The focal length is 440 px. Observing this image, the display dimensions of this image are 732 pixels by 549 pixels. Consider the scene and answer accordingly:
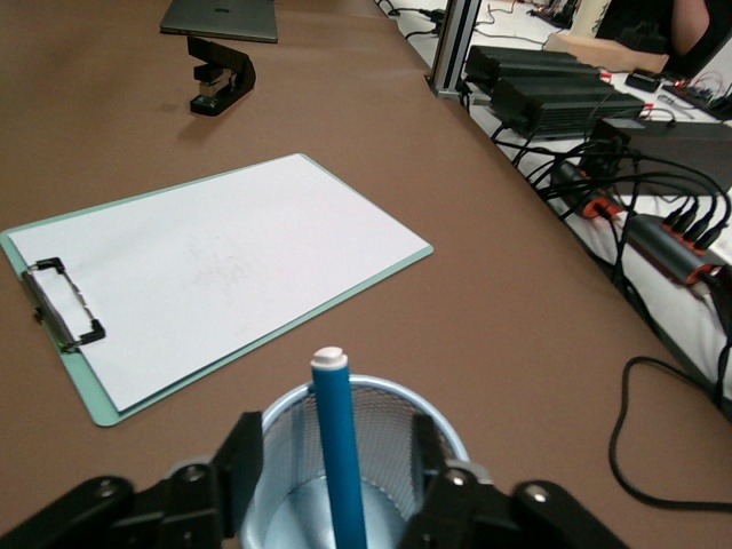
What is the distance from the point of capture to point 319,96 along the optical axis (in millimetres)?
688

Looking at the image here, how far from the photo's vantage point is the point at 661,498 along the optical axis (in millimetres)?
279

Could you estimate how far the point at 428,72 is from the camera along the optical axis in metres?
0.868

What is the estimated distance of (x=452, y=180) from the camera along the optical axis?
552 millimetres

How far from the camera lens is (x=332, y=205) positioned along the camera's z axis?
0.466 meters

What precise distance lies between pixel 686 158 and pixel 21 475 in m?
0.767

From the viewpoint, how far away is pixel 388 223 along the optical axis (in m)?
0.457

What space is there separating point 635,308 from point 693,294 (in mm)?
89

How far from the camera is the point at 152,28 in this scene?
0.821 meters

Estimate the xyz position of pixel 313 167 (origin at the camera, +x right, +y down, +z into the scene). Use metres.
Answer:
(-0.064, -0.128, 0.521)

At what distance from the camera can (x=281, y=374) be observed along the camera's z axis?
12.00 inches

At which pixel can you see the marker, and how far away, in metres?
(340,459), 0.176 metres

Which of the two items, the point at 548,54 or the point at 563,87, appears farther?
the point at 548,54

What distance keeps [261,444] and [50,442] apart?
174mm

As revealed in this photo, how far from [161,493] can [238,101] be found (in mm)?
617

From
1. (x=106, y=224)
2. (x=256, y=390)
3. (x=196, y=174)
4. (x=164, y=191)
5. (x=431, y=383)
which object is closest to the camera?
(x=256, y=390)

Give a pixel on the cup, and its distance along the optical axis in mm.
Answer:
(384, 398), 198 mm

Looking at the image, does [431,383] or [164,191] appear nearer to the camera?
[431,383]

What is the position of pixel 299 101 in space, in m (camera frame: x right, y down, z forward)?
(-0.105, -0.264, 0.663)
